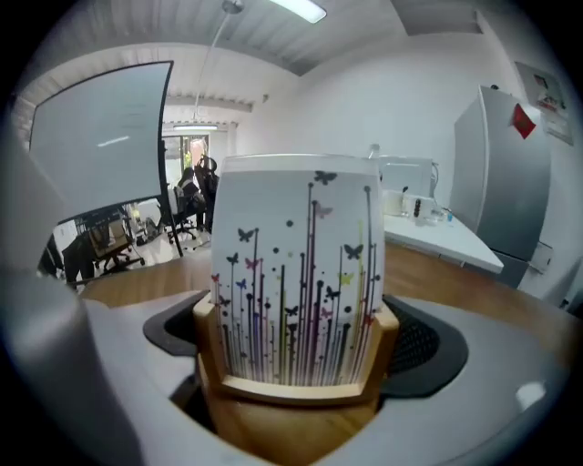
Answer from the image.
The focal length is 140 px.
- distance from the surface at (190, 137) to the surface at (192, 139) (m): 0.09
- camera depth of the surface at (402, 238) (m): 0.28
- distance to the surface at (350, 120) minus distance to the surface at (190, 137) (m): -2.04
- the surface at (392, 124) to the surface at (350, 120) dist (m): 0.50
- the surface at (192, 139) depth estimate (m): 3.37
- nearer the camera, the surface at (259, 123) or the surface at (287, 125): surface at (287, 125)
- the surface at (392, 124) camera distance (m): 0.96
